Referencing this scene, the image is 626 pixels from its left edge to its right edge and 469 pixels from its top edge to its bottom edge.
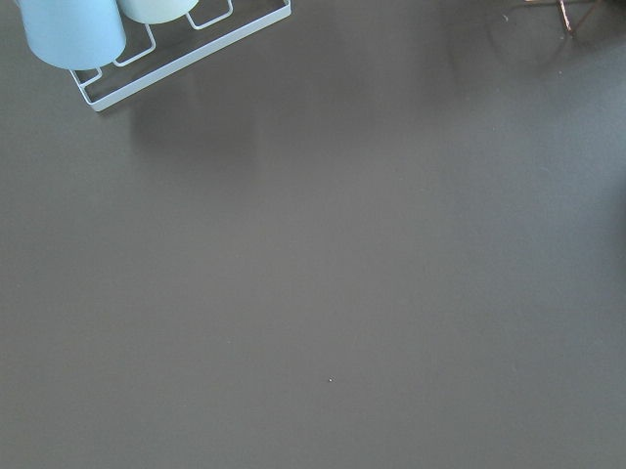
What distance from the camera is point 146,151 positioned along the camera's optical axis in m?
0.45

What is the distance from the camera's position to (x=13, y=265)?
422mm

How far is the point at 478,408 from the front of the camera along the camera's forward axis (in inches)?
15.32

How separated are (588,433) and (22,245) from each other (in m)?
0.53

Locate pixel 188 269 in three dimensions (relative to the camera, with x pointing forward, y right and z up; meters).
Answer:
(0.420, -0.115, -0.030)

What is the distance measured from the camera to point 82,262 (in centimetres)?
42.2

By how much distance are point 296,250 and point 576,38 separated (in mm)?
366

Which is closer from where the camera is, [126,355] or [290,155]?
[126,355]

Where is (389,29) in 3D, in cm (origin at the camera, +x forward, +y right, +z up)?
(47.6, 8.0, 21.7)

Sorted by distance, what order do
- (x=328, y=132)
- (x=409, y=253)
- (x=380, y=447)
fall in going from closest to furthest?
1. (x=380, y=447)
2. (x=409, y=253)
3. (x=328, y=132)

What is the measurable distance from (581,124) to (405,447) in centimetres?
35.0

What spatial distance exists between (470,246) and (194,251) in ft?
0.84

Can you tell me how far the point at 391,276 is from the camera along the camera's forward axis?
416mm

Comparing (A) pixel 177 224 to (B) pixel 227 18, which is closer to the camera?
(A) pixel 177 224

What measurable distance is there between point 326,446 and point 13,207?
1.199ft

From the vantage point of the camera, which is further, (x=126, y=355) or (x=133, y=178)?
(x=133, y=178)

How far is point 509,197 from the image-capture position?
432 mm

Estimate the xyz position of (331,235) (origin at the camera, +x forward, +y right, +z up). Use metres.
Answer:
(0.426, 0.016, 0.001)

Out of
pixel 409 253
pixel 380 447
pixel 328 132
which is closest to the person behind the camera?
pixel 380 447

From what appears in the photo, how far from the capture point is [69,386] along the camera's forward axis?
39.7 centimetres

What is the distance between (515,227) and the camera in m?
0.42

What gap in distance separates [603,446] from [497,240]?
0.633 ft

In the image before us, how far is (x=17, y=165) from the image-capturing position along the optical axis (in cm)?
44.5
